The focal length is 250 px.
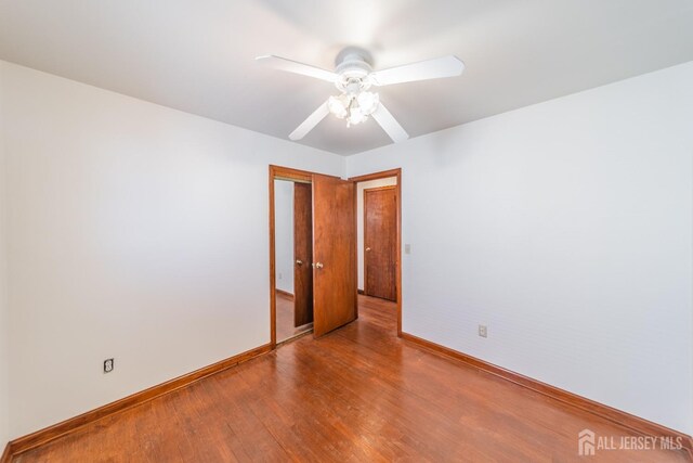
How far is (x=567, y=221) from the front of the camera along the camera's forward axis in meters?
1.94

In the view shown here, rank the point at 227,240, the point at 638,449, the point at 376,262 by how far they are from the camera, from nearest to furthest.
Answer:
1. the point at 638,449
2. the point at 227,240
3. the point at 376,262

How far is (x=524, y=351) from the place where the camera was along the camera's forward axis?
7.04 ft

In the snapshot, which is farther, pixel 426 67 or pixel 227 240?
pixel 227 240

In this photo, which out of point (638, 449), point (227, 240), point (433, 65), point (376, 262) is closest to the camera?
point (433, 65)

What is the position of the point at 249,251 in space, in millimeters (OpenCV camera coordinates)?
(-1026, 206, 2625)

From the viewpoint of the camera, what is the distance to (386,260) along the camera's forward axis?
4.55m

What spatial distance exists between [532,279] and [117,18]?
125 inches

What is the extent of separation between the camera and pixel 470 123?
244 cm

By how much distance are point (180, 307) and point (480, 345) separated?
2.79 metres

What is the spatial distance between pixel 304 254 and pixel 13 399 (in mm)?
2527

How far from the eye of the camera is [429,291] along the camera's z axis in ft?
9.18

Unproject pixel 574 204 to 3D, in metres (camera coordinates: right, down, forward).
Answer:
(1.75, -0.21, 1.91)

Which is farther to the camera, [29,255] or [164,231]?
[164,231]

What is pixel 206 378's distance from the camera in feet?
7.36

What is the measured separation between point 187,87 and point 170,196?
34.8 inches

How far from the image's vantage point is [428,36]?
1309mm

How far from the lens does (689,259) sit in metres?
1.54

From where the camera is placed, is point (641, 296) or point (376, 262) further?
point (376, 262)

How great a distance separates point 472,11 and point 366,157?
90.5 inches

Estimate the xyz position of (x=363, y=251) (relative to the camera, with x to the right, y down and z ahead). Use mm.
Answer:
(332, 386, 4902)

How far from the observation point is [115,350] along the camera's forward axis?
1851 mm

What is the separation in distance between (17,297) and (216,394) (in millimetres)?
1424
